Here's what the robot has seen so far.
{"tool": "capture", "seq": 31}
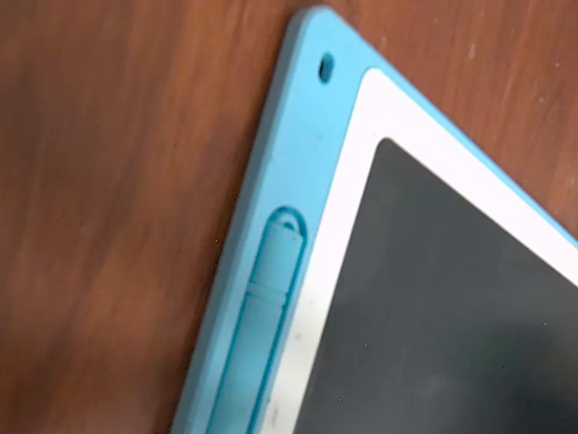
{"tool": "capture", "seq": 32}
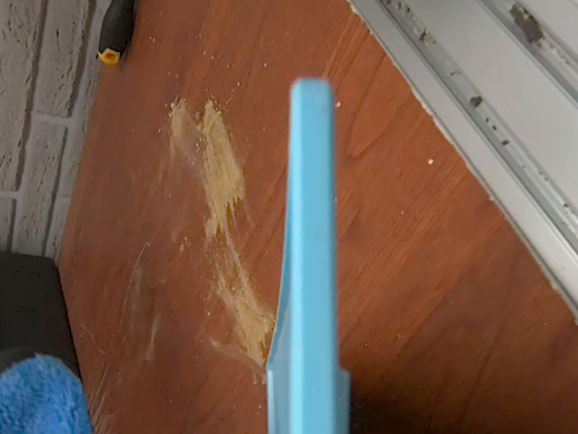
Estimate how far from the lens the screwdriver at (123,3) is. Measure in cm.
About 55.3 centimetres
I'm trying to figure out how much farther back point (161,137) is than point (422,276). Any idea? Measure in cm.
About 25.9 centimetres
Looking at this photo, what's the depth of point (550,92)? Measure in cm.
About 20.1 centimetres
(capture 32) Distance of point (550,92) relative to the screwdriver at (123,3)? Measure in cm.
About 44.0 centimetres
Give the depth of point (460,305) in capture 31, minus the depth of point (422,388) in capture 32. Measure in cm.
-9.2 centimetres
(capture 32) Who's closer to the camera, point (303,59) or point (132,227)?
Point (303,59)
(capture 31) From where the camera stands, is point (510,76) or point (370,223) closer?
Point (370,223)
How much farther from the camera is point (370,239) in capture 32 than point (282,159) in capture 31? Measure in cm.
17.4 centimetres
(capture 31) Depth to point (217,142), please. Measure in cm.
About 9.4 centimetres
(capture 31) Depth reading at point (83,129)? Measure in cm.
About 7.7 centimetres
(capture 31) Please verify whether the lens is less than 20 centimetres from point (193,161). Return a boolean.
True
